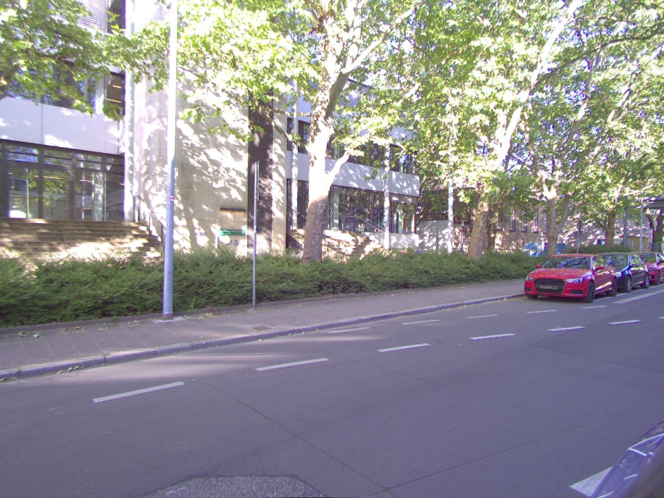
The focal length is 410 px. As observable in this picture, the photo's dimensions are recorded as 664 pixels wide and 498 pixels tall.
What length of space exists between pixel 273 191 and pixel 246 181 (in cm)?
152

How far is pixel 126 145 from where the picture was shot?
1576 cm

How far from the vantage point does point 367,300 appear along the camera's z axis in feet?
35.6

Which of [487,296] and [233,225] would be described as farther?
[233,225]

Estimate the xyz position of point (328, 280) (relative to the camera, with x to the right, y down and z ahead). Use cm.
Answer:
(-12, 79, 1093)

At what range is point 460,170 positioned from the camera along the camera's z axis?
15.3 m

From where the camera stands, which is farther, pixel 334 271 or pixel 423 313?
pixel 334 271

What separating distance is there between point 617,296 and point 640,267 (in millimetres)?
4067

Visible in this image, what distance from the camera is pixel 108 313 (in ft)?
24.5

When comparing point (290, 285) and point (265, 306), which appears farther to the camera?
point (290, 285)

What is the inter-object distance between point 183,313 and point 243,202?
10.6 meters

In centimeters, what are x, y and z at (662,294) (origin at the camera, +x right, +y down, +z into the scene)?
(1101, 146, 1435)

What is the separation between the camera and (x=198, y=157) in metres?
16.7

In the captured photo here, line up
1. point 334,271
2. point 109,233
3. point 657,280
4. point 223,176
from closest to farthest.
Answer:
point 334,271, point 109,233, point 223,176, point 657,280

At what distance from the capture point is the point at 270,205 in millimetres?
19207

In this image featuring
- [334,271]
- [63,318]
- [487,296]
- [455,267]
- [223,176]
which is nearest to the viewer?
[63,318]

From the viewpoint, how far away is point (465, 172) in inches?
616

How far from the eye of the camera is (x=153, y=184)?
16155 millimetres

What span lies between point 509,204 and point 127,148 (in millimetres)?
40765

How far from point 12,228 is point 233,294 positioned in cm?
896

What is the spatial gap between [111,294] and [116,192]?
15.7 m

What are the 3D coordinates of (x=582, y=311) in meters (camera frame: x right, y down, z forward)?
(6.10, 1.46, 10.41)

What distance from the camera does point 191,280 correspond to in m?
8.98
